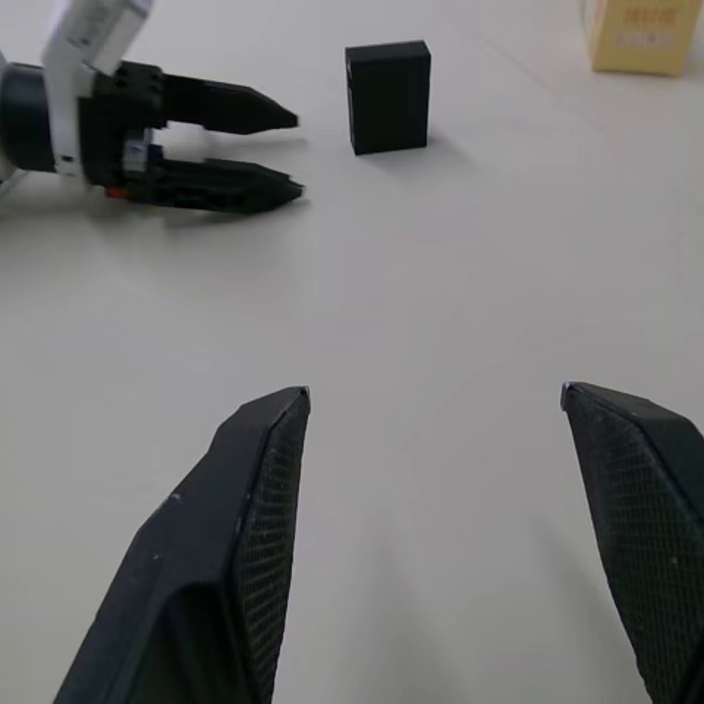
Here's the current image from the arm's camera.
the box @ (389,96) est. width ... 5 cm
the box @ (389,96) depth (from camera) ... 32 cm
